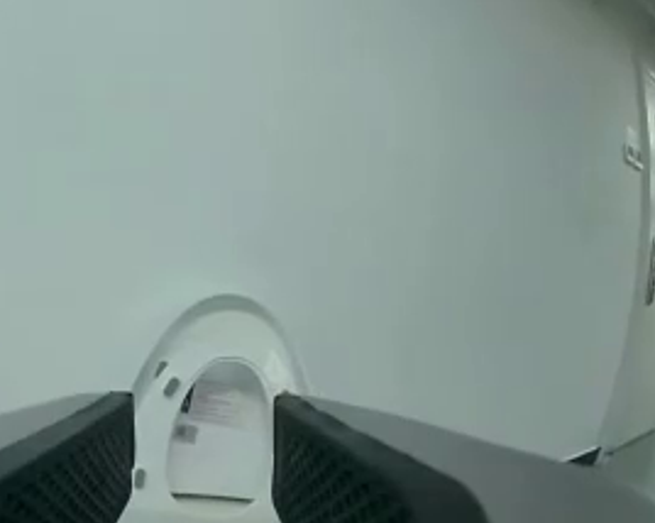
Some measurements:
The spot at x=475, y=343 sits 1232 mm from the camera.
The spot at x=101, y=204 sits 696 mm from the camera.
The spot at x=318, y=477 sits 88 mm from the camera.
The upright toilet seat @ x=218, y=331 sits 787 mm from the camera.
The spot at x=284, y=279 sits 909 mm from the camera.
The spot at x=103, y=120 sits 684 mm from the camera.
